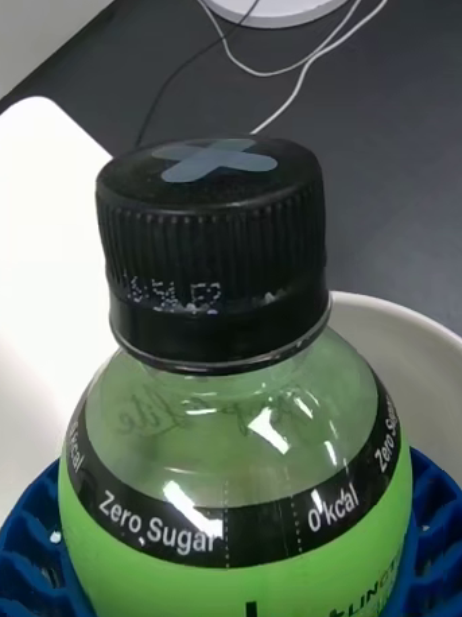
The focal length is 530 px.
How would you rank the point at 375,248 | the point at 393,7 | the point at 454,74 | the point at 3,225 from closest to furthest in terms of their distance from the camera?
the point at 3,225 < the point at 375,248 < the point at 454,74 < the point at 393,7

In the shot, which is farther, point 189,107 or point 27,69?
point 27,69

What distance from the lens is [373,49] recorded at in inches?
56.58

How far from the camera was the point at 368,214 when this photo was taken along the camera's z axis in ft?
4.19

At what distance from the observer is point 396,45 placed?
143.0 centimetres

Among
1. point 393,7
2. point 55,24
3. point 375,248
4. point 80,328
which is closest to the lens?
point 80,328

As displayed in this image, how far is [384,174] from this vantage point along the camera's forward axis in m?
1.31

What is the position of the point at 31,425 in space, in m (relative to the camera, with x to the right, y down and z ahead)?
(-0.192, 0.112, 0.523)

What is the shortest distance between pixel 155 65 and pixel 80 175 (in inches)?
44.08

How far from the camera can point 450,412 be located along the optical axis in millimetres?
302

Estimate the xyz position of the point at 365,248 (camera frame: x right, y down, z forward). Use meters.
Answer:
(0.321, -0.144, 1.251)

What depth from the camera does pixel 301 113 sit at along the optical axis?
1.41 m

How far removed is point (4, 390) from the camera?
1.767 feet

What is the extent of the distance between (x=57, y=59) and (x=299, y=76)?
2.550ft

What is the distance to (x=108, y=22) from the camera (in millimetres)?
1648

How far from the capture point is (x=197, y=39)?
155.8cm

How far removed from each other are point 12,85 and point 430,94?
1243mm

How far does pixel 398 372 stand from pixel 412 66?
4.437 ft

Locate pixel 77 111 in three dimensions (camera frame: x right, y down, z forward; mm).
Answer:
(-457, -589, 1546)

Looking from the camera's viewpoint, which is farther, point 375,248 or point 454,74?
point 454,74

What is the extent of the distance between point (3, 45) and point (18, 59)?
6.8 cm

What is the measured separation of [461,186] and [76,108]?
1108 mm

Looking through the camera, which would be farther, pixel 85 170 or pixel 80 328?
pixel 85 170
